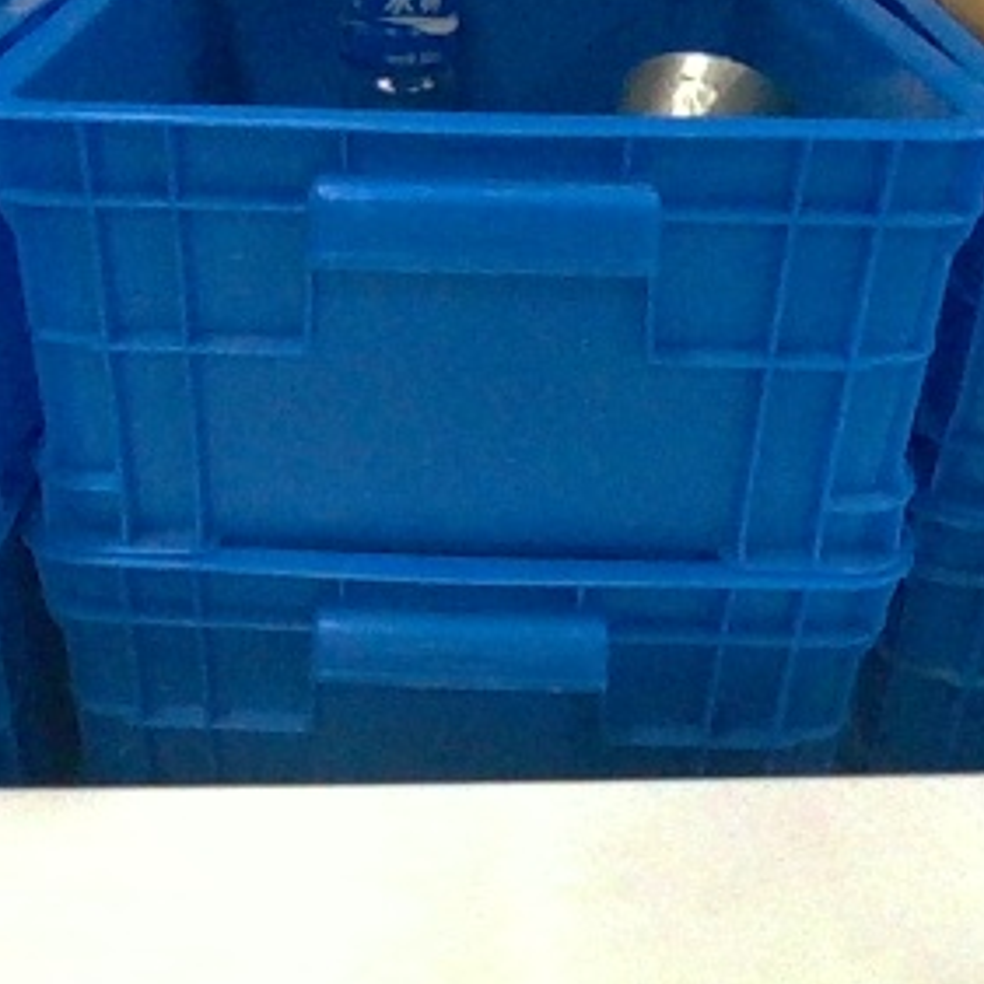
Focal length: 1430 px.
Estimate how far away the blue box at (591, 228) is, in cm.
43.7
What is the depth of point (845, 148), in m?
0.413
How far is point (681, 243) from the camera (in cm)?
42.9
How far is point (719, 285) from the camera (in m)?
0.438
